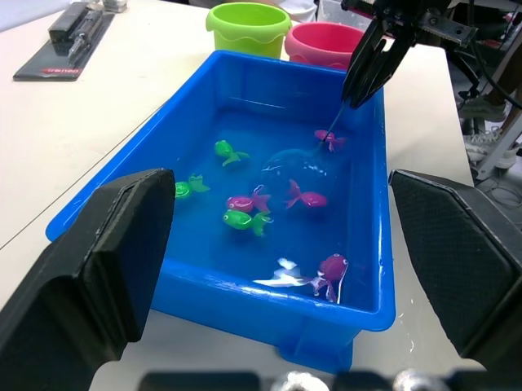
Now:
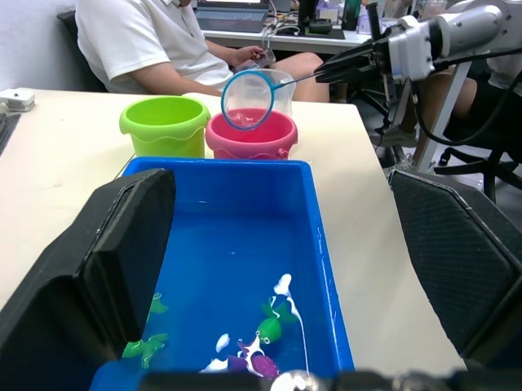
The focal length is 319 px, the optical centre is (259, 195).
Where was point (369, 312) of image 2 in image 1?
hidden
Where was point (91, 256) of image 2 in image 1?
on the gripper
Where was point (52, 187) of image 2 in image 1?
[137, 77]
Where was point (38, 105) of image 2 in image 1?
[130, 8]
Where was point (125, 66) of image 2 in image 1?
out of view
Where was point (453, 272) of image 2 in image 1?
on the gripper
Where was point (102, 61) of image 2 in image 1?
out of view
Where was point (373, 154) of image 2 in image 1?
[453, 97]
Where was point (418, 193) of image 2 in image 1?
on the gripper
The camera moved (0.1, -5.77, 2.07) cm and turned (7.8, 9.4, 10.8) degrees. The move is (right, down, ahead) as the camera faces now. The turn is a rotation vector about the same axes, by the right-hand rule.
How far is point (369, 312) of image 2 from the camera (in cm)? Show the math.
In image 1: hidden, so can't triangulate
Depth: about 27.7 cm
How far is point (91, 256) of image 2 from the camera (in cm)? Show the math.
In image 1: it moves with the camera, so can't triangulate
Depth: about 5.6 cm
